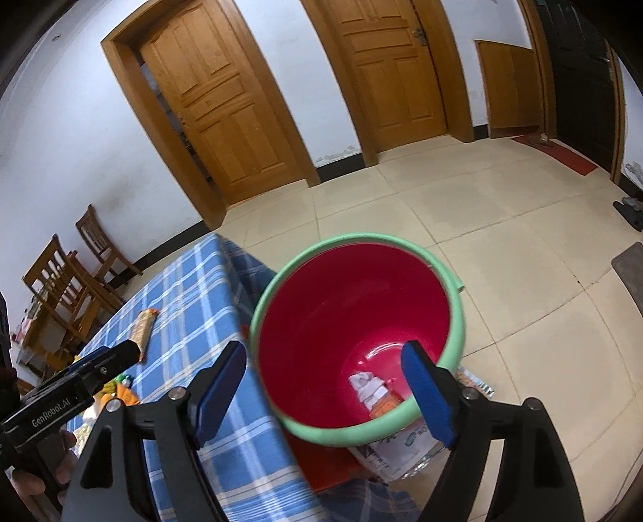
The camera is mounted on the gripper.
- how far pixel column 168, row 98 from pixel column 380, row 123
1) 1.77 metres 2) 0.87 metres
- 1
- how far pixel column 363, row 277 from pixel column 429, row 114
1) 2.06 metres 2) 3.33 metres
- 1
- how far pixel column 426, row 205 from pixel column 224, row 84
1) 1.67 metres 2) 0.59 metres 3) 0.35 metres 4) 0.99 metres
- 1
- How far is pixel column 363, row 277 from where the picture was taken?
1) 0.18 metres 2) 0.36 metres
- 2
